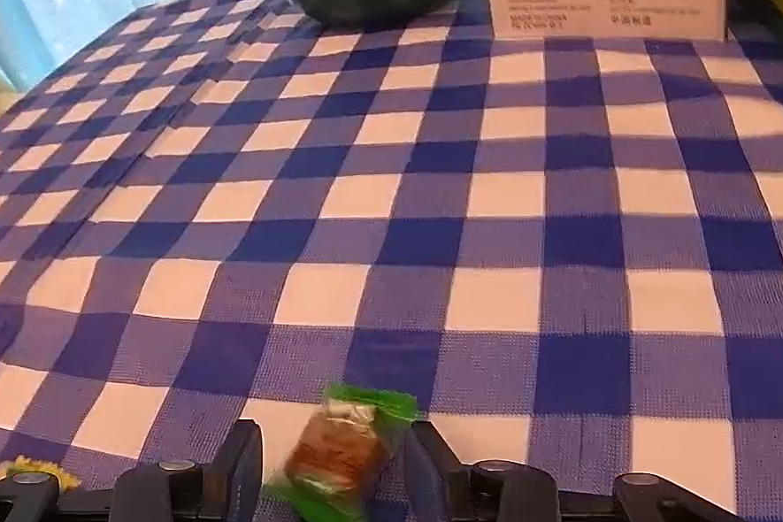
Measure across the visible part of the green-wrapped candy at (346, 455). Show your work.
Actual size ≈ 2.2 cm
Endpoints: (303, 430), (378, 474)
Size in pixels = √((378 − 303)² + (474 − 430)²) = 87 px
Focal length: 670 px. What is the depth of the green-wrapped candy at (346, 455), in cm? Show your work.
Distance = focal length × actual size ÷ size in pixels = 670 × 2.2 ÷ 87 = 16.9 cm
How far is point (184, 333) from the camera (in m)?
0.224
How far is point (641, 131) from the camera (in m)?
0.247
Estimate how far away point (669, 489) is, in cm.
8.3
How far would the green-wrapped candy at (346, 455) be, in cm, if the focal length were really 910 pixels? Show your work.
Distance = focal length × actual size ÷ size in pixels = 910 × 2.2 ÷ 87 = 23.0 cm
